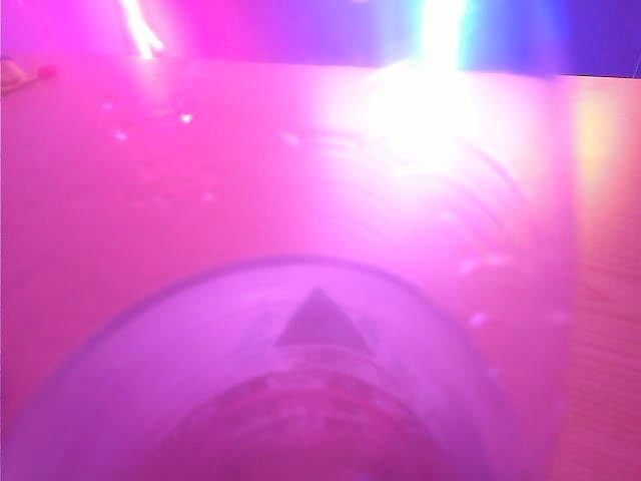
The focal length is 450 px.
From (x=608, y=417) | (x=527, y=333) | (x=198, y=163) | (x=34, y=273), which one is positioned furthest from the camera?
(x=198, y=163)

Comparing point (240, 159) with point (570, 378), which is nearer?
point (570, 378)

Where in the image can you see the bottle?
(321, 332)

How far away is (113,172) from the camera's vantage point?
0.44 meters

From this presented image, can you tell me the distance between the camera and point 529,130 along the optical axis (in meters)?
0.42

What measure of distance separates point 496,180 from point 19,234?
0.38 meters

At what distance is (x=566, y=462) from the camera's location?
177 millimetres

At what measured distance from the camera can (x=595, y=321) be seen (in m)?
0.23

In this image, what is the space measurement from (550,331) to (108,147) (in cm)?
46.0

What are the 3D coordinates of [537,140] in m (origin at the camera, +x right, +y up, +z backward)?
(0.185, 0.086, -0.402)

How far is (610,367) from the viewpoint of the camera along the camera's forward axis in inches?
8.23

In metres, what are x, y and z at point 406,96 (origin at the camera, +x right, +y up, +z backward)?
(0.092, 0.164, -0.526)

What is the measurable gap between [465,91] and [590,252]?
298mm

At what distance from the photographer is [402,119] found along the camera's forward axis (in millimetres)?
472

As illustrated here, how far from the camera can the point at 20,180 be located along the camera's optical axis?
445 millimetres

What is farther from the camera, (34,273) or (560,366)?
(34,273)

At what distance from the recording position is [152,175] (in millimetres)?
428

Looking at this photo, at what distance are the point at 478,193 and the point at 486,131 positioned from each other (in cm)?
11.6
